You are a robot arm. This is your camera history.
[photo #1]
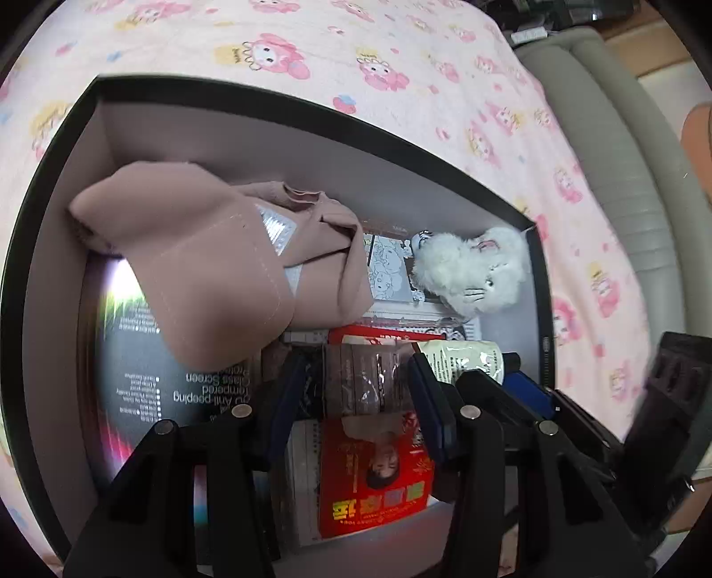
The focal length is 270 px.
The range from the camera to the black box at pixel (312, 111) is 91 millimetres.
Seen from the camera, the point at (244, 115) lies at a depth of 85 millimetres.
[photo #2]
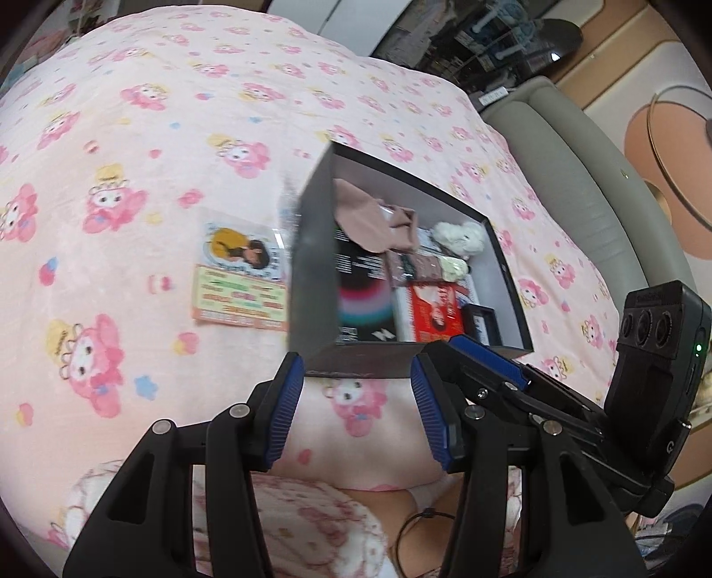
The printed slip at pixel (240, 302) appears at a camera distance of 245 millimetres.
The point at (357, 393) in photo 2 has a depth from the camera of 274 millimetres.
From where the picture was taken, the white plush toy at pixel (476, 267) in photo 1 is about 157 millimetres away.
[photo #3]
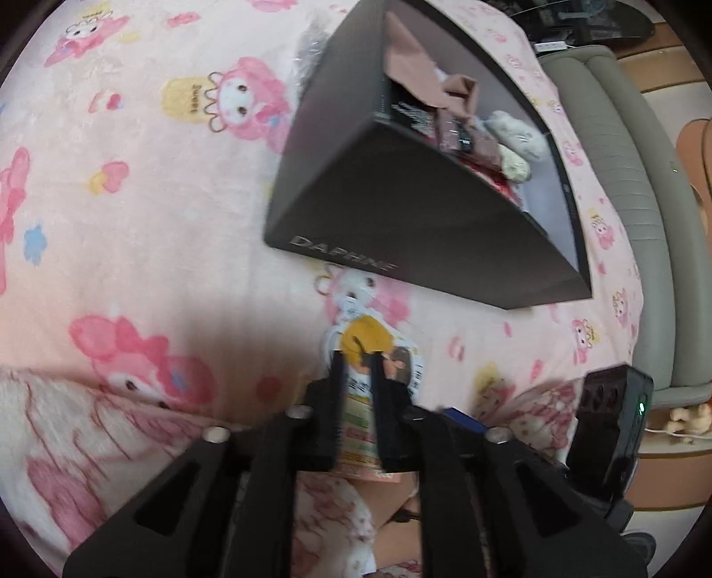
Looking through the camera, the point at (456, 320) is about 227 millimetres away.
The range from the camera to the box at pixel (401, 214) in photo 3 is 110 millimetres.
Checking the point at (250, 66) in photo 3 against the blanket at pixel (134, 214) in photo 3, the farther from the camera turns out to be the point at (250, 66) in photo 3.
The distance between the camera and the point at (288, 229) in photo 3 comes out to 128 millimetres.
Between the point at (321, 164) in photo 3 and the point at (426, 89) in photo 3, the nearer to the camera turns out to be the point at (321, 164) in photo 3.
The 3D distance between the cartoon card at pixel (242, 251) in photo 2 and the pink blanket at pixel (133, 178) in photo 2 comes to 170 millimetres.
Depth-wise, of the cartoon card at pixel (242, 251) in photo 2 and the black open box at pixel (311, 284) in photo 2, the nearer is the black open box.
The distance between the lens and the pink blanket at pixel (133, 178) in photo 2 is 218 millimetres.
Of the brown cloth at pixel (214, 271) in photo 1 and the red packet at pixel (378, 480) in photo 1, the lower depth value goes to the brown cloth.
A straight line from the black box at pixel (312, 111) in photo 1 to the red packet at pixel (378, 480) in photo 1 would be 198 millimetres long.
